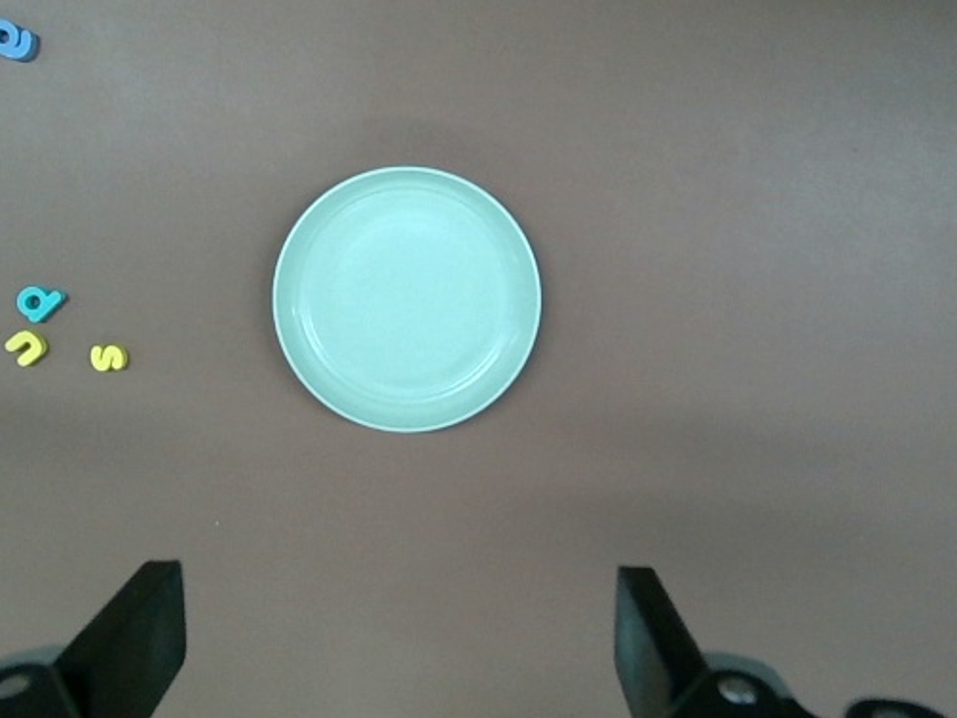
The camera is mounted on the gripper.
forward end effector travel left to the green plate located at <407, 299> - 0.409 m
